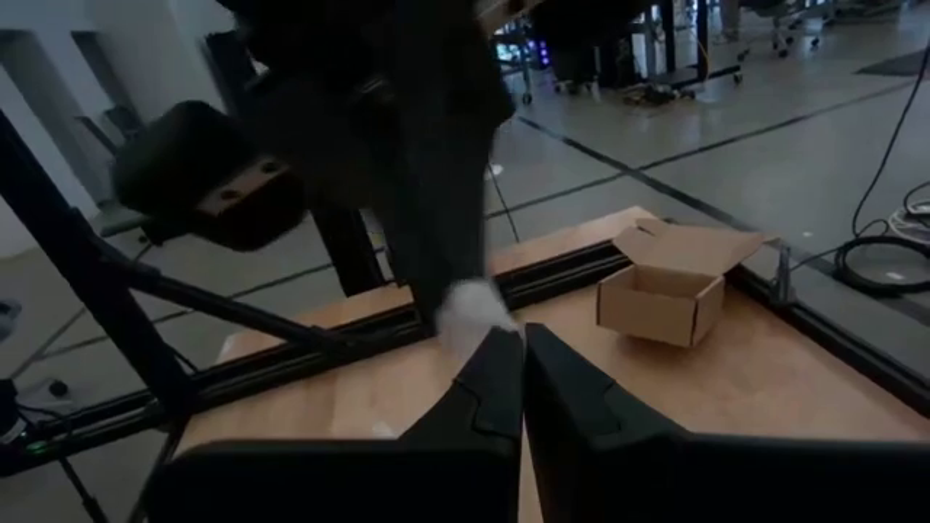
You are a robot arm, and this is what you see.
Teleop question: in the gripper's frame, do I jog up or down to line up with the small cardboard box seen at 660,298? Down.
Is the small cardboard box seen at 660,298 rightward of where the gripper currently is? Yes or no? Yes.
